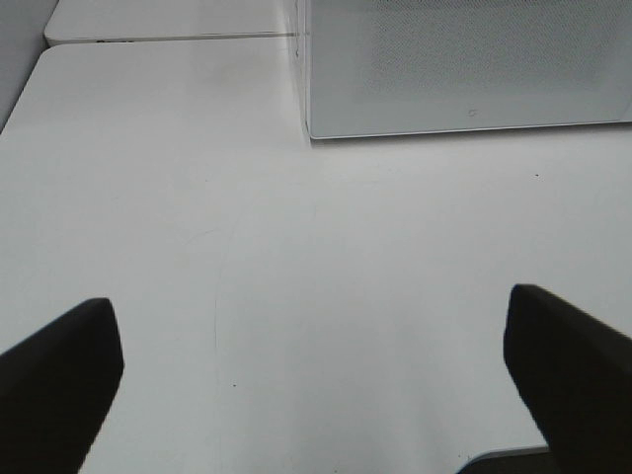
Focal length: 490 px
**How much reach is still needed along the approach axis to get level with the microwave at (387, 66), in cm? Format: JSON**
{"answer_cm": 38.8}

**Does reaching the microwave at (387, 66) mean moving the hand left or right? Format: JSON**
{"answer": "right"}

